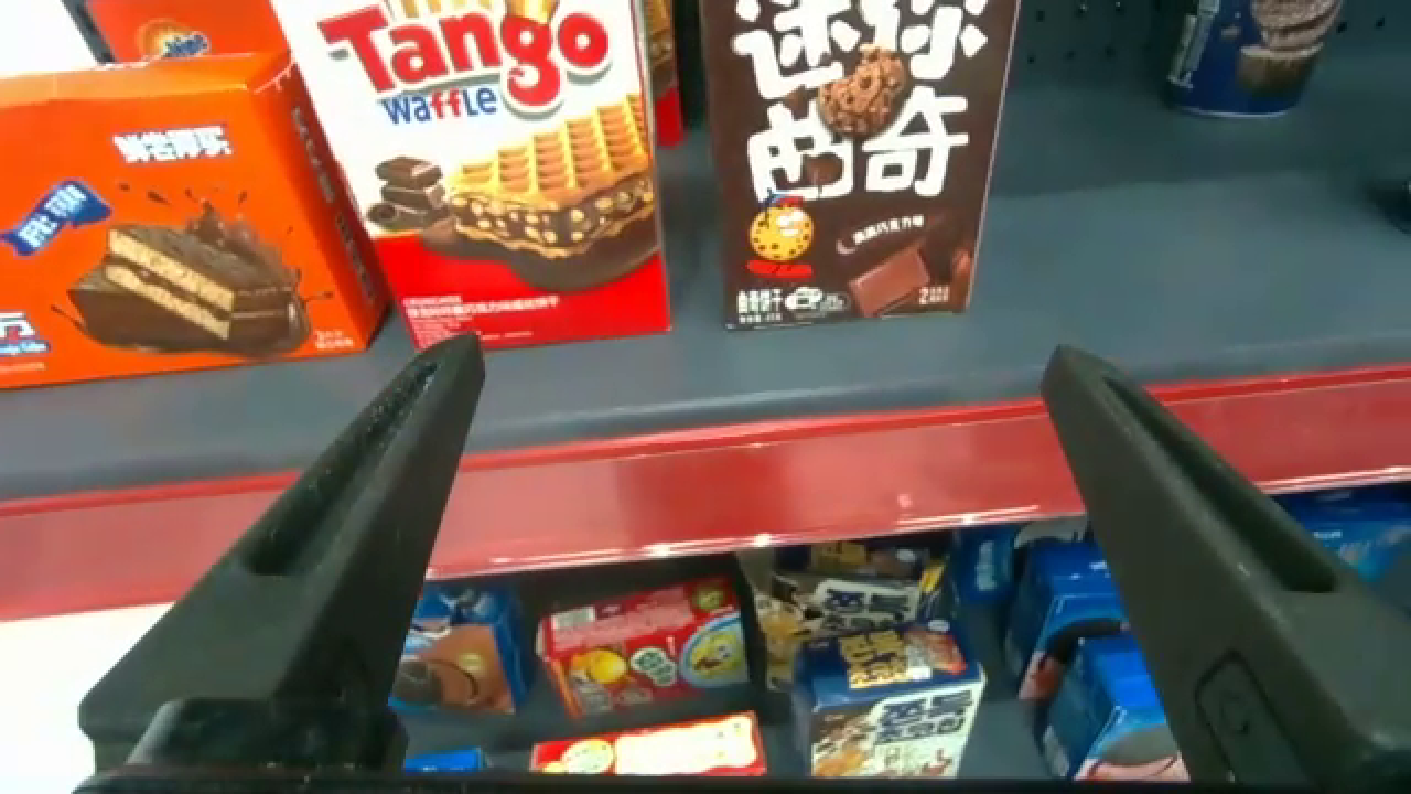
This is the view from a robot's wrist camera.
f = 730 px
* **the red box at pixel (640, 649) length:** 154 millimetres
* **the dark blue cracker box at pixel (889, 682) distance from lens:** 440 millimetres
